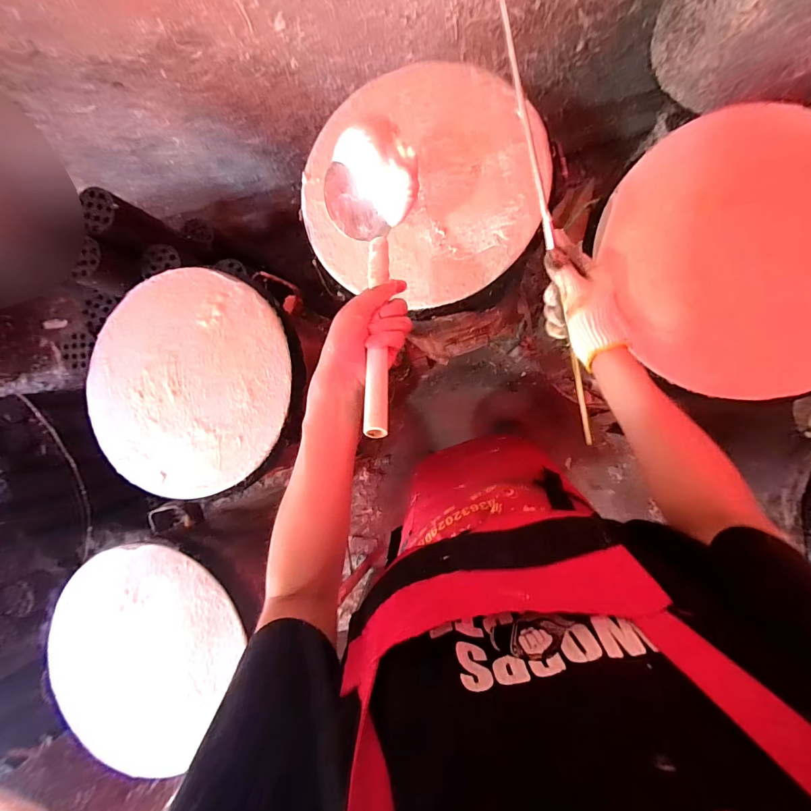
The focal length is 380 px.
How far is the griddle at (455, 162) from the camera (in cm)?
58.1
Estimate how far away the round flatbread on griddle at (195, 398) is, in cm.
62.7
